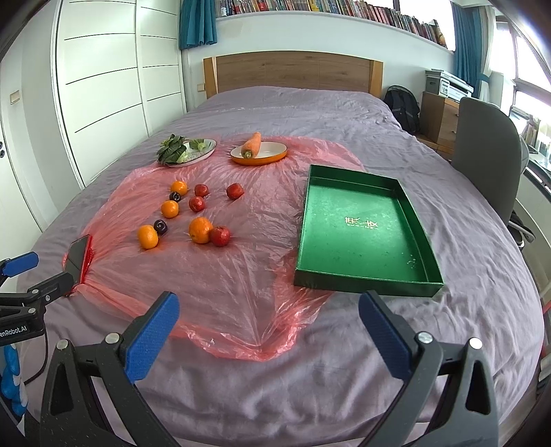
Say the depth of the spot at (x=413, y=159). In cm, please.
60.1 centimeters
How far does the spot at (x=179, y=163) lie from the point of view of this shot, in cm?
59.1 centimeters
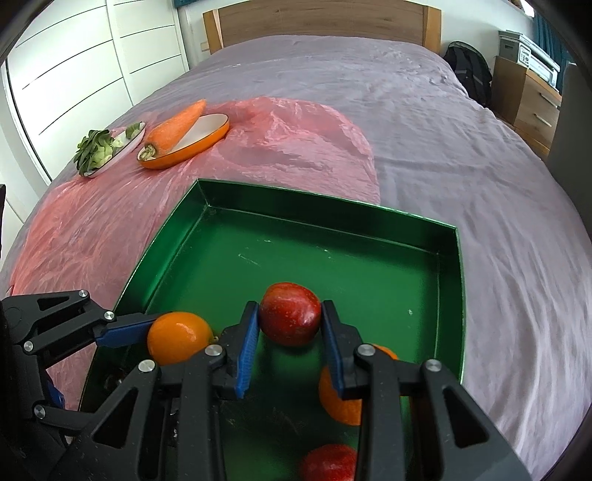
Say the depth of the spot at (x=427, y=187). In cm, please.
20.1 centimeters
How far does the spot at (x=185, y=178) lie from the point of view of this shot, in cm?
23.2 centimeters
